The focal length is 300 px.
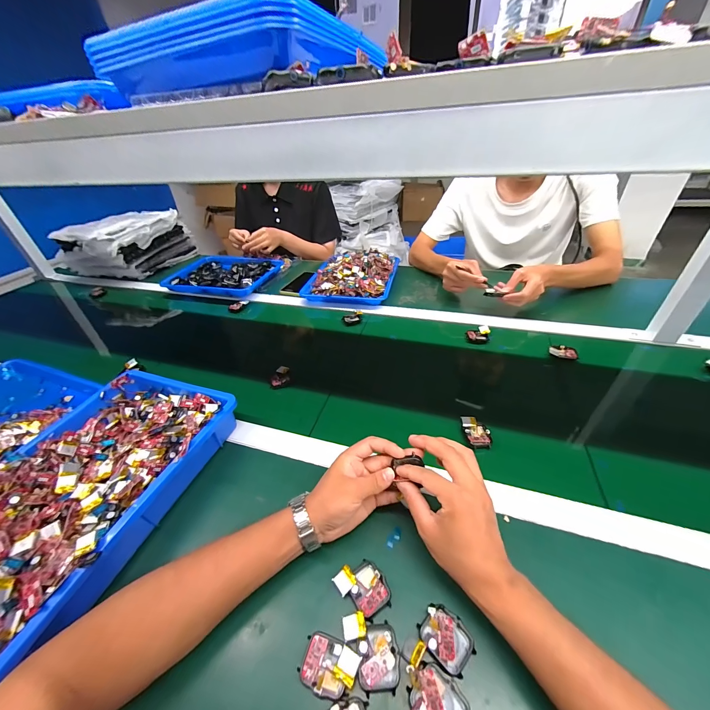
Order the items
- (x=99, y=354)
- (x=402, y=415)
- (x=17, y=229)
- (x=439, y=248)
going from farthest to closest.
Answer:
(x=439, y=248) > (x=99, y=354) > (x=17, y=229) > (x=402, y=415)

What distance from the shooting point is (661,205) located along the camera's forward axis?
1.882 m

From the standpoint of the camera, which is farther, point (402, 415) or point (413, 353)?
point (413, 353)

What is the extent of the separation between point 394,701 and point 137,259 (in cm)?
119.5

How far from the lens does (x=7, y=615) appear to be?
0.274 m

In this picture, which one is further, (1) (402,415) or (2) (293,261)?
(2) (293,261)

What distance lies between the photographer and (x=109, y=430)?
46.2cm

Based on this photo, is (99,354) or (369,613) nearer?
(369,613)

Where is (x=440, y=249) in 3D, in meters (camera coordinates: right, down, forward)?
(0.597, -0.737, 2.082)

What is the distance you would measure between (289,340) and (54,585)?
1233mm

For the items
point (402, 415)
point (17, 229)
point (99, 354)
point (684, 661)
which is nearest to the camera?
point (684, 661)

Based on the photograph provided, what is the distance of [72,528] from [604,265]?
1074mm

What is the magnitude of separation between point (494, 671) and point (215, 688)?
0.251 meters

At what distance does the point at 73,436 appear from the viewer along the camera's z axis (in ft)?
1.442

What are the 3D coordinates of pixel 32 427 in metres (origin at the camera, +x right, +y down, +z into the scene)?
(-0.545, 0.123, 0.506)

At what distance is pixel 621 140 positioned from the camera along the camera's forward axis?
0.177m

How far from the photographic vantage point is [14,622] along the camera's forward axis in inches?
10.58

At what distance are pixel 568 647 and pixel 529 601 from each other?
3.2 cm

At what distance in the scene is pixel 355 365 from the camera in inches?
53.46

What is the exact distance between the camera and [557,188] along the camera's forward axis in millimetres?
791

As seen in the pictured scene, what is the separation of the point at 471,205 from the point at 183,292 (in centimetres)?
90.7

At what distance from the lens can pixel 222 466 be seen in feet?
1.482

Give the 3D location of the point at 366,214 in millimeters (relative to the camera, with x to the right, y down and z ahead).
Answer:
(59, -713, 1521)
